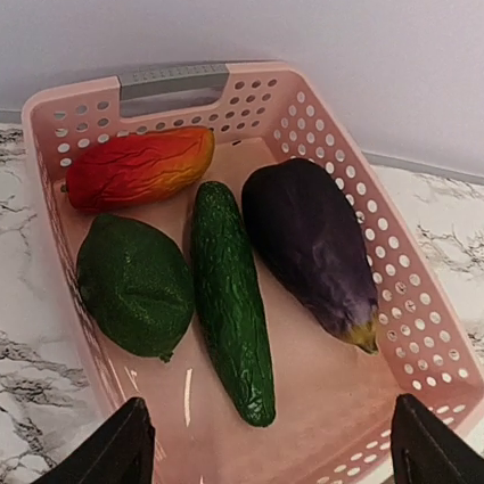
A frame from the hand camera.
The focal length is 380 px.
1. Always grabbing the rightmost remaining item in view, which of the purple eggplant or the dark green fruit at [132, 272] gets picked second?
the dark green fruit
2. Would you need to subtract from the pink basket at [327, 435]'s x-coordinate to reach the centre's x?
yes
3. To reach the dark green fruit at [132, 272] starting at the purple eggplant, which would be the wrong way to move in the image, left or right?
right
